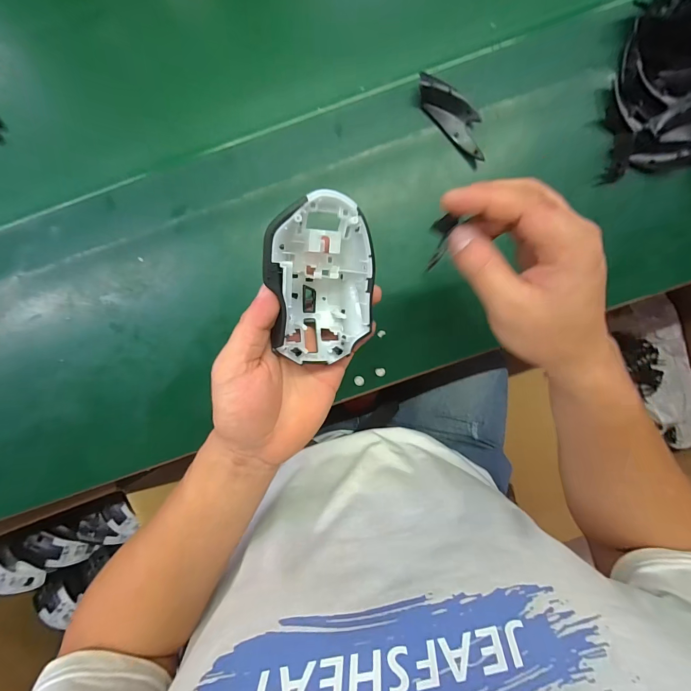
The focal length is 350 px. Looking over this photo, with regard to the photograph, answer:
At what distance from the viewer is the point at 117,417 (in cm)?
39.9

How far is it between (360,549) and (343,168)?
35.9 centimetres

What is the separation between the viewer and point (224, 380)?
0.745 feet

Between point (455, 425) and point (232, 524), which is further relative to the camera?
point (455, 425)

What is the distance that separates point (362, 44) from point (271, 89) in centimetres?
20.7

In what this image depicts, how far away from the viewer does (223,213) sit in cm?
37.3

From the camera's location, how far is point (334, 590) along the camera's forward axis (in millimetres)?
228

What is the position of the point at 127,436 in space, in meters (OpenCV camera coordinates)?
(-0.253, 0.106, 0.402)

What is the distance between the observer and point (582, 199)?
1.231ft

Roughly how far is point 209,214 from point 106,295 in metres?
0.14

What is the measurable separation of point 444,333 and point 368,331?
0.18 metres

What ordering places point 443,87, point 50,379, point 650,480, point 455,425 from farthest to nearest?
point 455,425
point 50,379
point 443,87
point 650,480

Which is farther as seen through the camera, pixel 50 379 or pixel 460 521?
pixel 50 379

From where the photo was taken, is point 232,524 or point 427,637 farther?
point 232,524

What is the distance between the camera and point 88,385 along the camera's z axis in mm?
392

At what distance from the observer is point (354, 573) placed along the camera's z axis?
240 millimetres

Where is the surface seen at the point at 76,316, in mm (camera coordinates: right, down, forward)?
(-296, -31, 380)

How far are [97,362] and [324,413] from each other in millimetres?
286

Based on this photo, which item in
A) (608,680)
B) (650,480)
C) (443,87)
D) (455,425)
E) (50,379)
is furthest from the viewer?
(455,425)

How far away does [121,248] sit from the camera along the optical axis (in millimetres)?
374

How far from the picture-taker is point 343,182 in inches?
14.57

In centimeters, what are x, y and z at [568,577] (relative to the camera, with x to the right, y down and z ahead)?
(14.2, 14.8, 22.1)

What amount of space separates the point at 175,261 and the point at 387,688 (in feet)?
1.29
